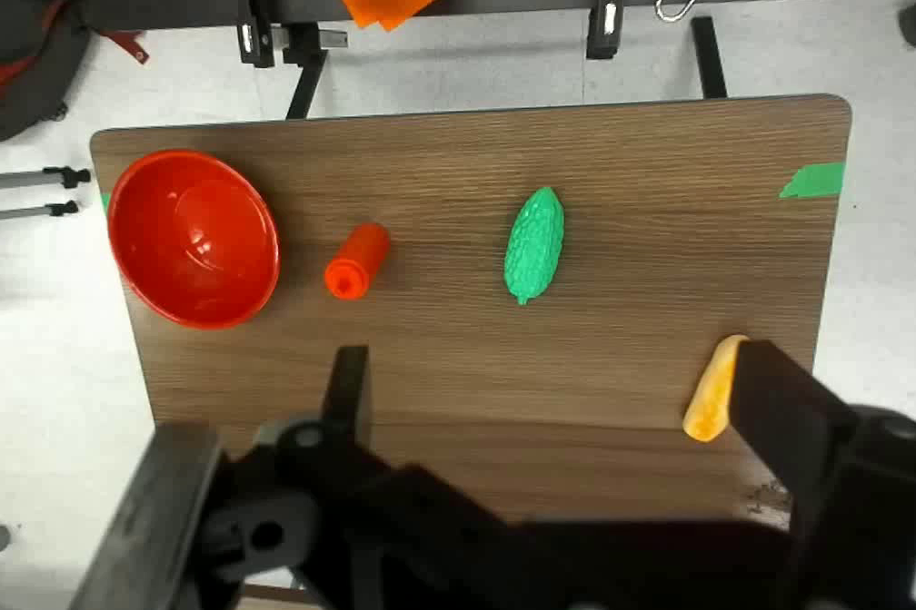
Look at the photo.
Q: Set the gripper width for the upright red-orange bottle at (356, 260): how wide is it in centimetres? Just the number.
A: 3.6
Q: which is nearer, the upright red-orange bottle at (356, 260) or the round red bowl at (193, 239)
A: upright red-orange bottle
Q: What's the camera depth reading for the brown table at (652, 151) in centimetres? Just the number.
A: 52.4
